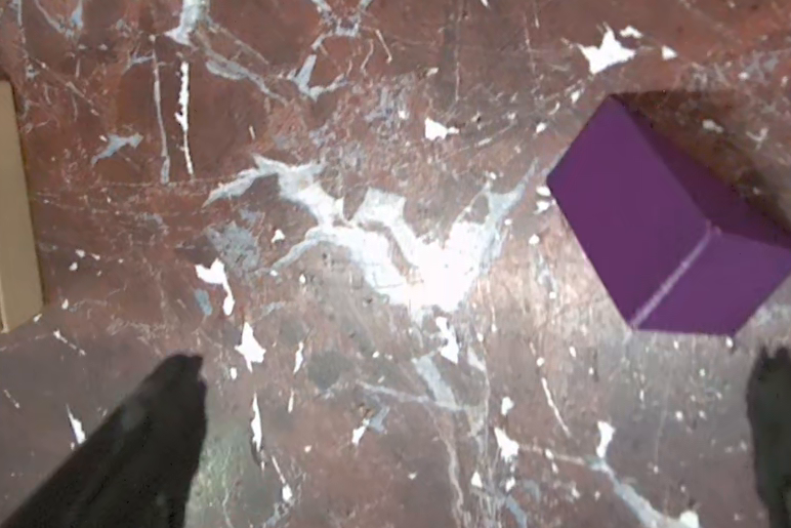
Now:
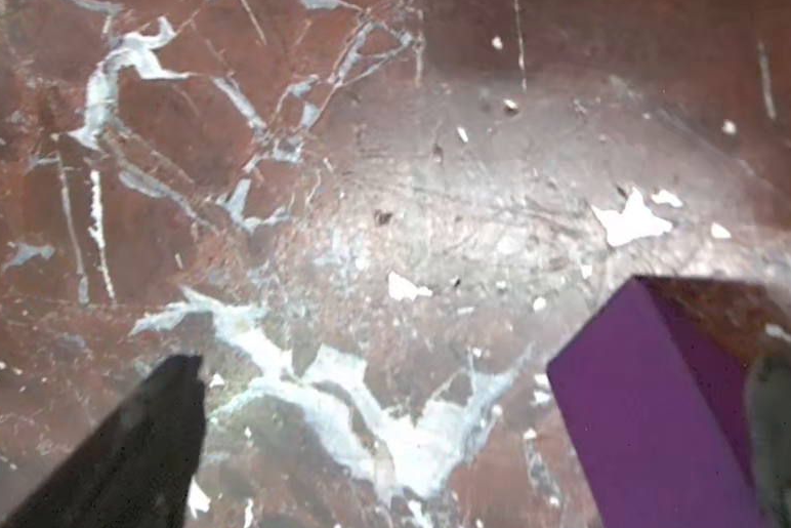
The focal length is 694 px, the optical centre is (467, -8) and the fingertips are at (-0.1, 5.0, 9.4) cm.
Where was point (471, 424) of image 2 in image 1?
[488, 238]
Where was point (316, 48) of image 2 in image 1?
out of view
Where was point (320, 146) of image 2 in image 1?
[373, 20]
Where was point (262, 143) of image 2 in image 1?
[328, 23]
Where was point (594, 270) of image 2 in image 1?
[580, 94]
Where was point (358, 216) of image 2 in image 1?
[401, 75]
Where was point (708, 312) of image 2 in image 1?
[662, 116]
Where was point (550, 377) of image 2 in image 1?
[549, 187]
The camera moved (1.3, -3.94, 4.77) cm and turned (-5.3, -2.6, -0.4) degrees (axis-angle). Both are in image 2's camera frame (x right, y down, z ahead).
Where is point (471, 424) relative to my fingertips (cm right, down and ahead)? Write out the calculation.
In image 1: (488, 238)
Lens distortion: small
Without the rotation = (488, 238) rotated by (5.3, 2.6, 0.4) degrees = (517, 169)
Disparity in y = 169 - 424 = -255 px
Pixels from centre = 169 - (-8) = 177 px
Depth = (focal length * move down - pixels from centre * move ahead) / disparity = (694 * (-3.94) - 177 * 4.77) / (-255) = (-2734.36 - 844.29) / (-255) = -3578.65 / (-255) = 14.0 cm
Right of the camera ≈ 0.1 cm
Down from the camera ≈ 8.2 cm
Offset = (right, down, depth) - fingertips = (0.1, 8.2, 14.0) - (-0.1, 5.0, 9.4) = (0.2, 3.2, 4.6) cm
Would the fingertips close on that exact spot? no
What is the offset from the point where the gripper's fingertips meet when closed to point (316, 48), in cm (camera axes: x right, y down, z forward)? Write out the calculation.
In image 1: out of view, so can't triangulate
Depth by eye ≈ 13.5 cm
Right of the camera = (x - centre x) * depth / focal length = (316 - 467) * 13.5 / 694 = -2.9 cm
Down from the camera = (y - centre y) * depth / focal length = (48 - (-8)) * 13.5 / 694 = 1.1 cm
Offset = (right, down, depth) - fingertips = (-2.9, 1.1, 13.5) - (-0.1, 5.0, 9.4) = (-2.8, -3.9, 4.1) cm
Would the fingertips close on that exact spot? no
